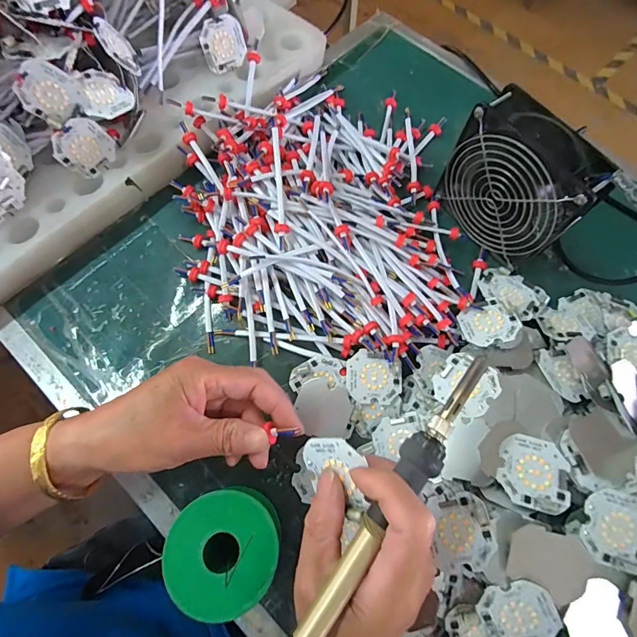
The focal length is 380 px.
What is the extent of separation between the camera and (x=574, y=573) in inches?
9.73

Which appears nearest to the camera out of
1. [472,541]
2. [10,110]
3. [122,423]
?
[122,423]

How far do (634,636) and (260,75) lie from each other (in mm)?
559

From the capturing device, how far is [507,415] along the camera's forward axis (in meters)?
0.29

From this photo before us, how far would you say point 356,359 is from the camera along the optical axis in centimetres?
33.2

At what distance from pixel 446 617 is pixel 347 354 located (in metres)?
0.20

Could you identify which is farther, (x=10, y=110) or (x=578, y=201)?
(x=10, y=110)

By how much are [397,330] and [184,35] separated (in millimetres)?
372

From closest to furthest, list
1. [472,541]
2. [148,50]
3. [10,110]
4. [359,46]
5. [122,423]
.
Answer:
[122,423] < [472,541] < [10,110] < [148,50] < [359,46]

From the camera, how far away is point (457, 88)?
0.46 metres

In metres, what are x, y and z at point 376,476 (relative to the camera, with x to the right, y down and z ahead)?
(0.029, 0.078, 0.188)

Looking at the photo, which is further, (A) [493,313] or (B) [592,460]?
(A) [493,313]

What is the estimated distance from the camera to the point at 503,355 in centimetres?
31.8

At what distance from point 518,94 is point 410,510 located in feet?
1.07

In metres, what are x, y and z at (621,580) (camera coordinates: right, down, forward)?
(0.196, 0.169, 0.245)

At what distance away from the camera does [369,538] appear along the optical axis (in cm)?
19.0

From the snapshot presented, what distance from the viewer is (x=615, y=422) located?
275mm

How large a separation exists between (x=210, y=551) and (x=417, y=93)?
506 millimetres

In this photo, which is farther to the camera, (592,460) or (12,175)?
(12,175)

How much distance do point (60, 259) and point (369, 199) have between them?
0.31 meters

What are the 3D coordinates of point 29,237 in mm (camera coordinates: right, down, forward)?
(-259, -72, 341)

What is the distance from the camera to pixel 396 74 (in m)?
0.47

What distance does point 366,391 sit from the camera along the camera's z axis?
323 mm
